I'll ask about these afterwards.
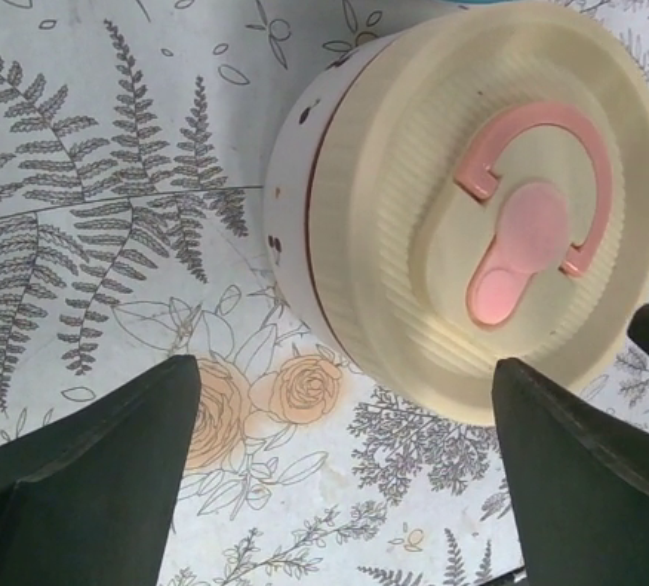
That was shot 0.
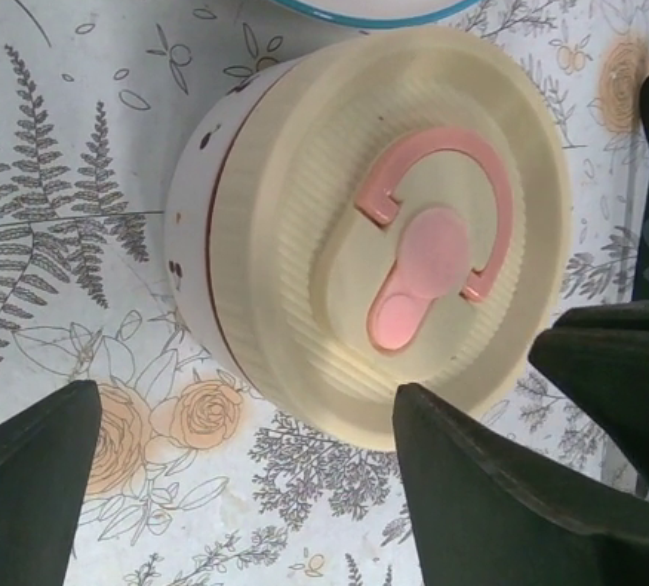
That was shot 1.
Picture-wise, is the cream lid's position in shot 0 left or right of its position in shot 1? right
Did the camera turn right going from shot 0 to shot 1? yes
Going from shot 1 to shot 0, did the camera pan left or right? left
